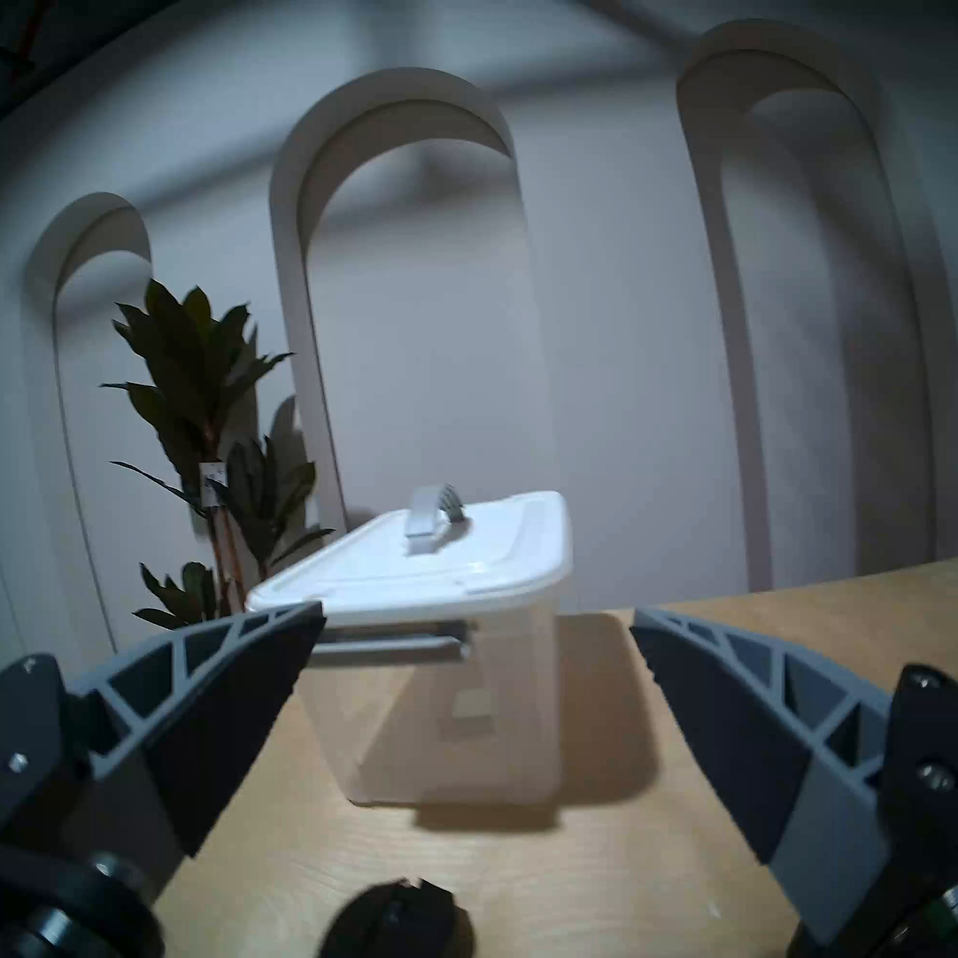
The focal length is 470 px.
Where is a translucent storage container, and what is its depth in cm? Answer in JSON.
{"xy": [429, 693], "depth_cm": 28.1}
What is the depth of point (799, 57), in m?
1.252
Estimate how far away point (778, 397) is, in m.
1.441
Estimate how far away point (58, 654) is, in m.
1.807
